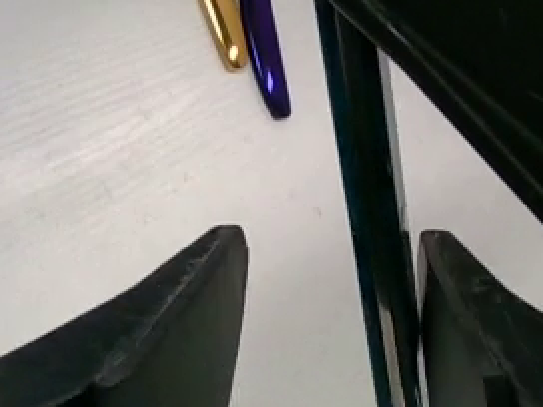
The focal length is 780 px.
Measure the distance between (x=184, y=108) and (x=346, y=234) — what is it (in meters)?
0.102

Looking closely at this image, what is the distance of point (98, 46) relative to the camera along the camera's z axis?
0.340 metres

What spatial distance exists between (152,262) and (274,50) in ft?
0.384

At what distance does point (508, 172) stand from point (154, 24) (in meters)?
0.283

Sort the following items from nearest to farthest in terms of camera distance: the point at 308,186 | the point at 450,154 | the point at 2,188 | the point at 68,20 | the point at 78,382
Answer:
the point at 78,382 < the point at 2,188 < the point at 68,20 < the point at 308,186 < the point at 450,154

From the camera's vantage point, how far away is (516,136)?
0.304ft

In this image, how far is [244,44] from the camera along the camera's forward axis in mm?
371

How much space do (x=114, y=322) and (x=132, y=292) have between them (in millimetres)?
13

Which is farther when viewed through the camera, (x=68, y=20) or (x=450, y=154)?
(x=450, y=154)

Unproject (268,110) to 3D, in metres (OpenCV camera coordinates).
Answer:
(-0.001, -0.045, 0.377)

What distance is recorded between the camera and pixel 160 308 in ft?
0.340

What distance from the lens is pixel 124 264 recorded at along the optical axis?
33.3 cm

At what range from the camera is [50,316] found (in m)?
0.316

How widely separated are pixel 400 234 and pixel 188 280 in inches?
1.35

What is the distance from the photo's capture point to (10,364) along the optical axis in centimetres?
8.8

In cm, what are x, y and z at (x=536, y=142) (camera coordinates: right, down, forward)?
(3.2, -0.7, 9.3)

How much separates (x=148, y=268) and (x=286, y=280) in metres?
0.067

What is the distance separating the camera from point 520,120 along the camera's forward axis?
0.093 m

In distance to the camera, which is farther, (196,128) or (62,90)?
(196,128)

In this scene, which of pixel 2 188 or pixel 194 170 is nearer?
pixel 2 188

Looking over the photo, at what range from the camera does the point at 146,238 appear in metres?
0.339

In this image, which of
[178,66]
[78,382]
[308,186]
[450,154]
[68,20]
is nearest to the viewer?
[78,382]

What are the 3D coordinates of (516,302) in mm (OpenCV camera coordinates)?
(32, 13, 101)
